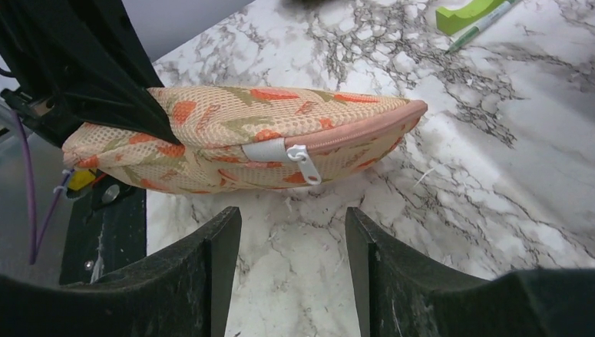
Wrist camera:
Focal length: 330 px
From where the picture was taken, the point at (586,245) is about 21.6 cm away.
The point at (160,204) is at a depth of 41.8 cm.
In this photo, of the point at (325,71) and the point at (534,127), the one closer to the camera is the point at (534,127).
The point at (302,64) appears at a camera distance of 46.6 cm.
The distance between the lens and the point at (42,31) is 19.2 cm.
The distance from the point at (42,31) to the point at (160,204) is 25.9 cm.
